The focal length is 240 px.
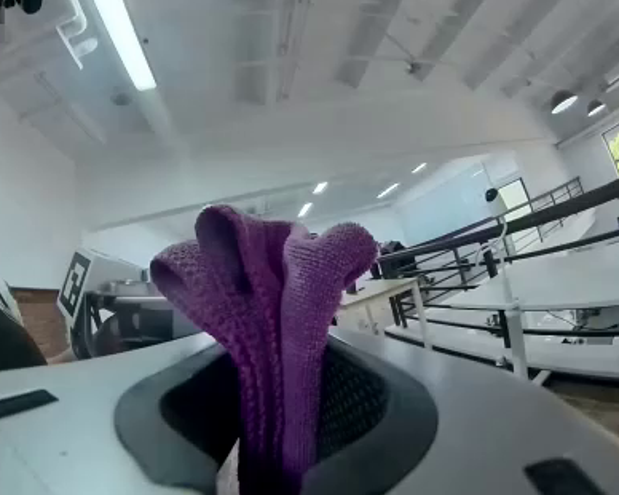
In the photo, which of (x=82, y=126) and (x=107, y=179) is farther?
(x=107, y=179)

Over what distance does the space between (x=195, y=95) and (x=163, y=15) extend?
1.144 meters

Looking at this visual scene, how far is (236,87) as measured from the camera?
2579 millimetres

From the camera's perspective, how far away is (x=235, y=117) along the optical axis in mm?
2935

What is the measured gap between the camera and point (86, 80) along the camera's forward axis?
1.562 meters

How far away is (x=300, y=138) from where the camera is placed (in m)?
3.171

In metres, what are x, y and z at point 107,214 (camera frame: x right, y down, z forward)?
(-2.718, -0.346, 2.564)

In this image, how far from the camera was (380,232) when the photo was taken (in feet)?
26.390

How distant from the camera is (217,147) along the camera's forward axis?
289.8cm

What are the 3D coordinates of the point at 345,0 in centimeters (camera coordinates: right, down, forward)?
(48.9, -267.5, 180.6)

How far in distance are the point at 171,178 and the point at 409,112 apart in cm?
395.9

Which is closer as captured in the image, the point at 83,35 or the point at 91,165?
the point at 83,35

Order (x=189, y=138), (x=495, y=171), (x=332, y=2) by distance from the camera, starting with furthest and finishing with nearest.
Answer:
(x=495, y=171), (x=189, y=138), (x=332, y=2)

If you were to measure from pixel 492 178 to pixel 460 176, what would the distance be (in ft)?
3.107

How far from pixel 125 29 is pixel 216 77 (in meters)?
1.337

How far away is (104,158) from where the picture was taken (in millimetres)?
2498

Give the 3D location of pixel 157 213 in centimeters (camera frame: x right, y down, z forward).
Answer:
(-198.6, -39.7, 273.1)

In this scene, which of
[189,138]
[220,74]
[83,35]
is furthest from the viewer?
[189,138]

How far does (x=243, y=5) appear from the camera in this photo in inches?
59.78

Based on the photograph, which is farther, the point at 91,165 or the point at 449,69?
the point at 449,69

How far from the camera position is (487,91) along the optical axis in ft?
13.585

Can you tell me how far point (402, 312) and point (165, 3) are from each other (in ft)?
14.306

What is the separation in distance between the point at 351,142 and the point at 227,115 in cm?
188.9
